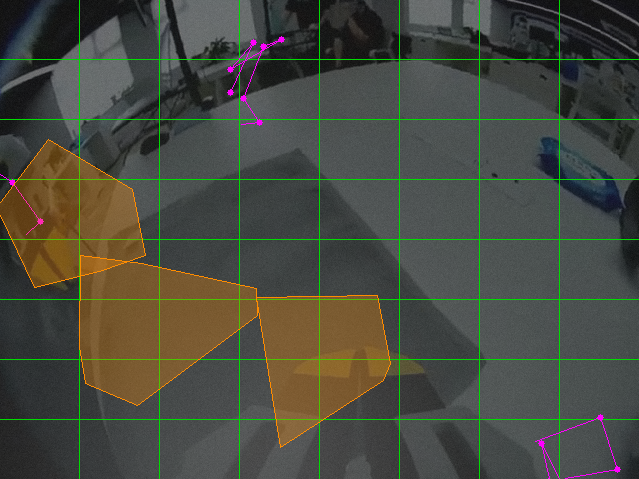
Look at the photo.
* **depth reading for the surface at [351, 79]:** 60.0 centimetres
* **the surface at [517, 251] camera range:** 18.8 centimetres
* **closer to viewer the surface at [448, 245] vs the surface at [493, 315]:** The surface at [493, 315]
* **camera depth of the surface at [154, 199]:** 34.8 centimetres
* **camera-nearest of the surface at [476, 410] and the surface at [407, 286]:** The surface at [476, 410]
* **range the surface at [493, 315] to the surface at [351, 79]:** 68.7 centimetres
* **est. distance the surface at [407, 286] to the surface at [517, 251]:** 12.6 centimetres
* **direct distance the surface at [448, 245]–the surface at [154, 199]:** 43.3 centimetres
